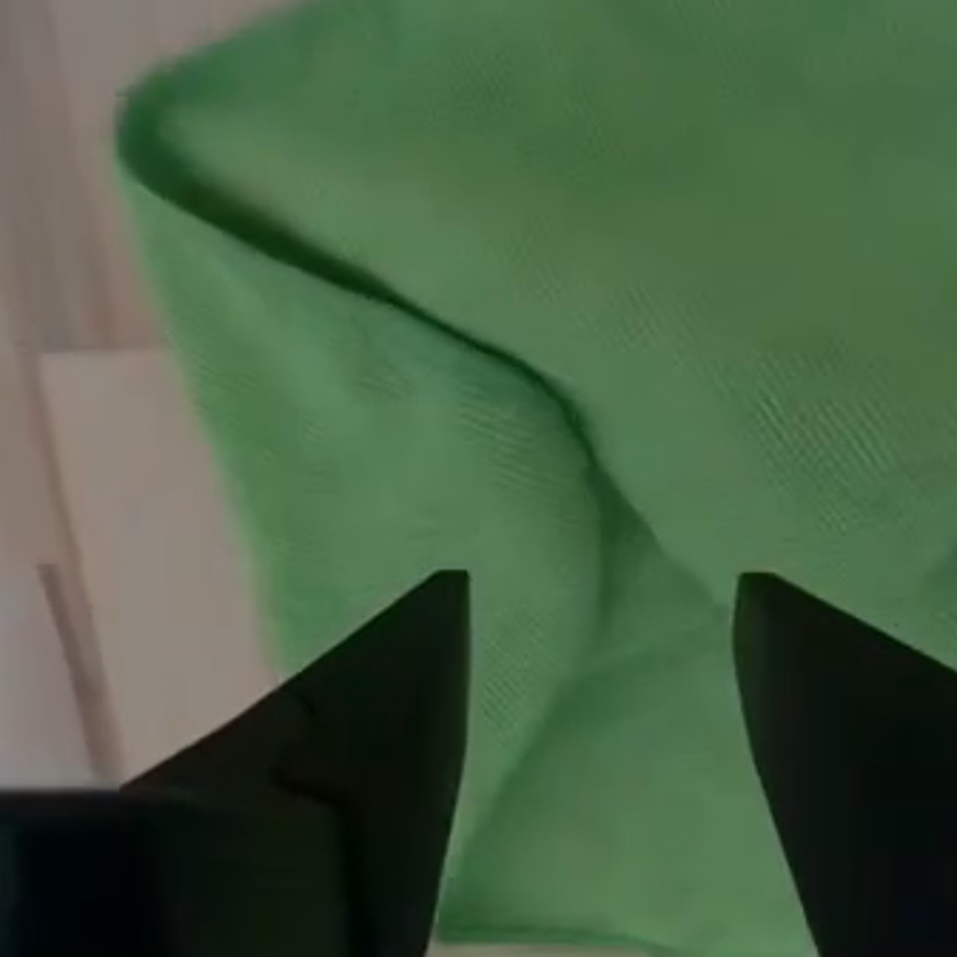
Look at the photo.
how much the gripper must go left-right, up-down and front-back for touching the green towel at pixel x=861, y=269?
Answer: Right 5.1 centimetres; up 3.1 centimetres; forward 7.9 centimetres.
